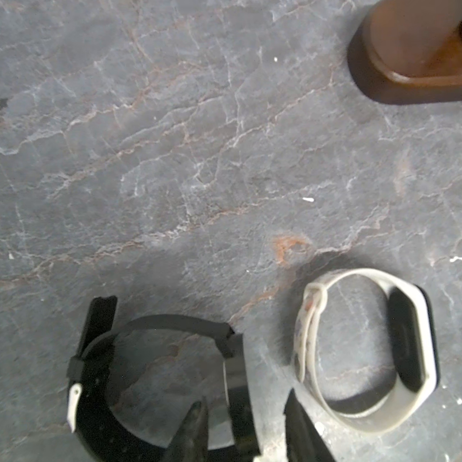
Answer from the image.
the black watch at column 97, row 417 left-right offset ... 2.2 inches left
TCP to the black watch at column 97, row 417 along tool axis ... 0.3 inches
